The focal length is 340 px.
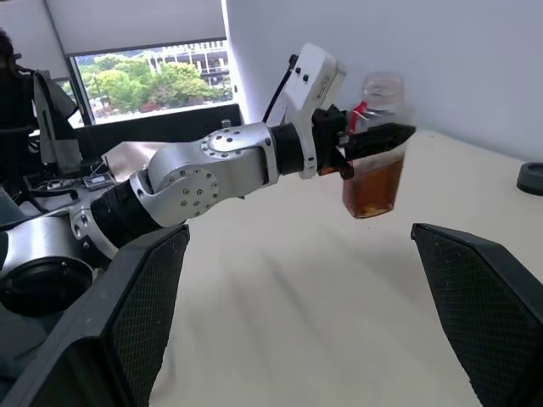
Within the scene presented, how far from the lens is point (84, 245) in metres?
0.282

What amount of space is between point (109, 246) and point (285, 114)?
0.619ft

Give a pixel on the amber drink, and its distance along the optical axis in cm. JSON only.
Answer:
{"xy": [373, 187], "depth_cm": 35.3}

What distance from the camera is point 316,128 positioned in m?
0.295

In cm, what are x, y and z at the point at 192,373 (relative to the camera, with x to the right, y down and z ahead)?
(-7.1, 16.1, 31.6)

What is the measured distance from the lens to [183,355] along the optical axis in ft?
1.098

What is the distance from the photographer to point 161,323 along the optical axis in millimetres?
79

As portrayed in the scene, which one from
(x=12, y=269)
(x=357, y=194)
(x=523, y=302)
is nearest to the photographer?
(x=523, y=302)

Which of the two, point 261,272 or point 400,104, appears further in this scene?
point 261,272

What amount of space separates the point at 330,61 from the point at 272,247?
0.934ft

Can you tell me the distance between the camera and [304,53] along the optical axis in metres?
0.271

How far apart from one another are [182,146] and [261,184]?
7.7cm

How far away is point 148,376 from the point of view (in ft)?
0.230

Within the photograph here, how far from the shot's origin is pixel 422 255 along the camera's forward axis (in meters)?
0.099

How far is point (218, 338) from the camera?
1.145 ft

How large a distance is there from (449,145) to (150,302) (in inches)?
32.00

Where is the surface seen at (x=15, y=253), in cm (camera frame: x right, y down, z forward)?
(-20.0, 3.9, 26.4)

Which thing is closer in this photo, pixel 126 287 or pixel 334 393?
pixel 126 287
